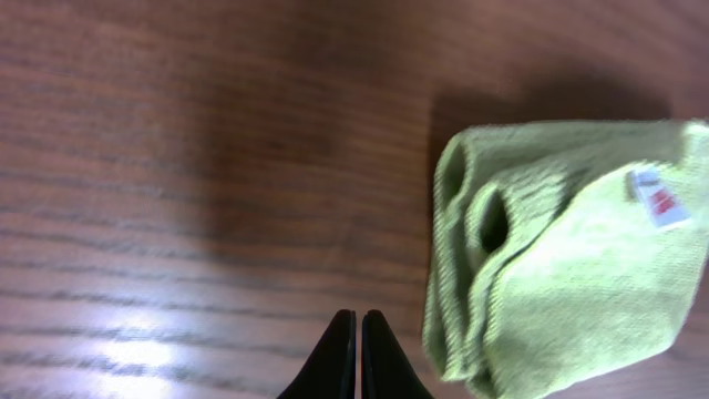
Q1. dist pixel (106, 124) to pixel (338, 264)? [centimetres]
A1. 9.9 centimetres

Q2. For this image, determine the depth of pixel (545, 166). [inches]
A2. 5.1 inches

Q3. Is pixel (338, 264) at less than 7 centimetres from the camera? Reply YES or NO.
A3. NO

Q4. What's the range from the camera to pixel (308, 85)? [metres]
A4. 0.141 metres

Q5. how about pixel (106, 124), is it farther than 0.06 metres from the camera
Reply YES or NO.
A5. YES

